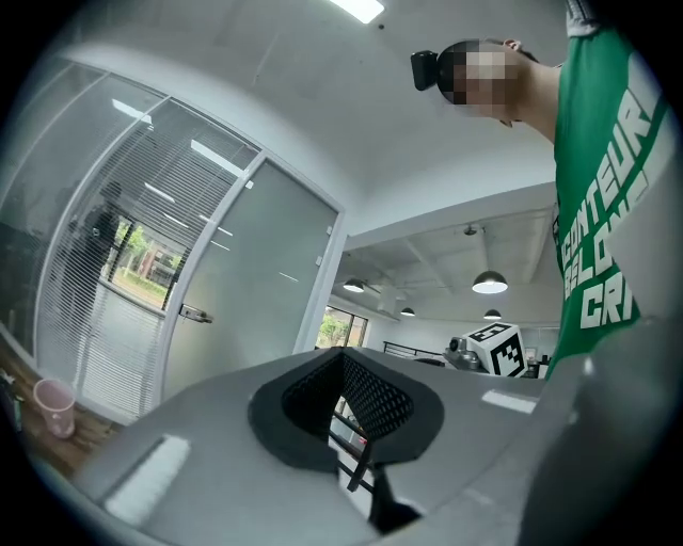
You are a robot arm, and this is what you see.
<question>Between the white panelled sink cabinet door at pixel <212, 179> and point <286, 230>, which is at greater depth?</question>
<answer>I can't tell, because I don't see any white panelled sink cabinet door.</answer>
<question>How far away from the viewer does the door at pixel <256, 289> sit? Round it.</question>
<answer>Around 1.1 m</answer>
